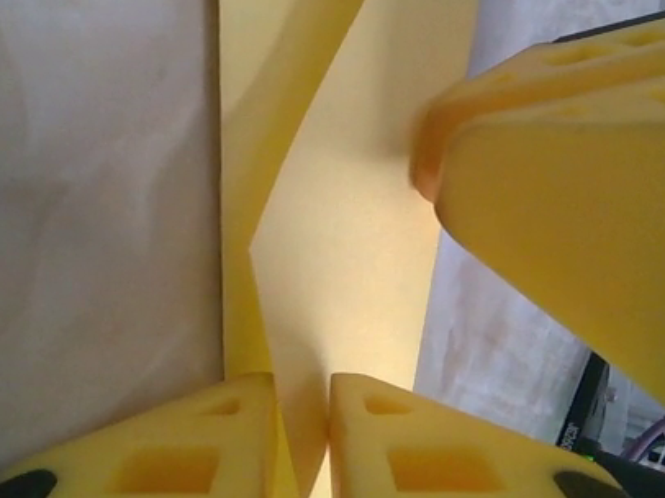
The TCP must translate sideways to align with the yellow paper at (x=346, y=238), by 0.007 m right.
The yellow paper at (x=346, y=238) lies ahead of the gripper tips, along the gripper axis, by 0.018 m.
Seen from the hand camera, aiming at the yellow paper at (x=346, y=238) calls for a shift up.
